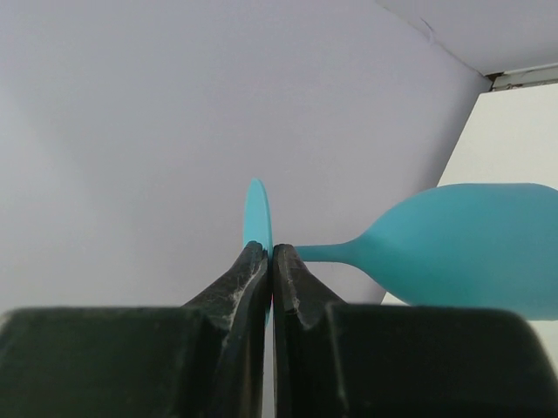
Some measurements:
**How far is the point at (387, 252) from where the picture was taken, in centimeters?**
16.9cm

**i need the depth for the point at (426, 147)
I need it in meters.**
0.669m

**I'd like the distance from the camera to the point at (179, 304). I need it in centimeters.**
60.2cm

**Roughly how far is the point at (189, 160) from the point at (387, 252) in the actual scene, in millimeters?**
443mm

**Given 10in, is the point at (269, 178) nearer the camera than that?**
no

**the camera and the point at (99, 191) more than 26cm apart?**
yes

